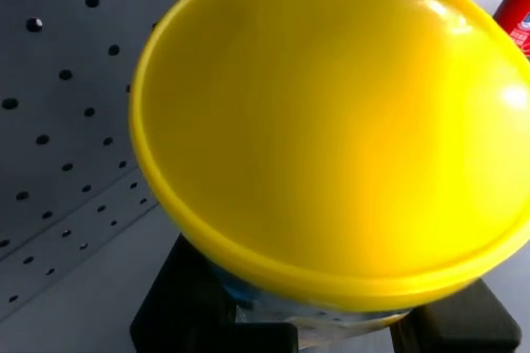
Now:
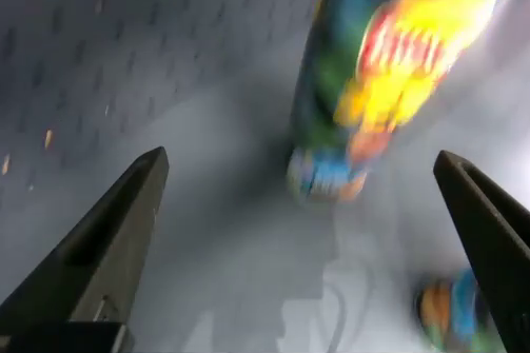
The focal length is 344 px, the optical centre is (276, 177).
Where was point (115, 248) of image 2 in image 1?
on the gripper
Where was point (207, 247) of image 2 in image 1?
out of view
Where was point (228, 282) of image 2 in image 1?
out of view
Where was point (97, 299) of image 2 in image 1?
on the gripper
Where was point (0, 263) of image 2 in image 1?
out of view
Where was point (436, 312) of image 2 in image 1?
out of view
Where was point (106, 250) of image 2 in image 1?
on the gripper
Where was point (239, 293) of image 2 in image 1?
out of view
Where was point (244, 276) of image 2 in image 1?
out of view
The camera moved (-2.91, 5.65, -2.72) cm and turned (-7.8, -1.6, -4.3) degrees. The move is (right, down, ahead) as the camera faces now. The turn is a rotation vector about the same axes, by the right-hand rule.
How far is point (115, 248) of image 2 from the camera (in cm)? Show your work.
Same point in image 1: it moves with the camera, so can't triangulate
Estimated depth ≈ 8.3 cm
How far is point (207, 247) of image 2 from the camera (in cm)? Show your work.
Same point in image 1: out of view, so can't triangulate
Estimated depth ≈ 24.8 cm
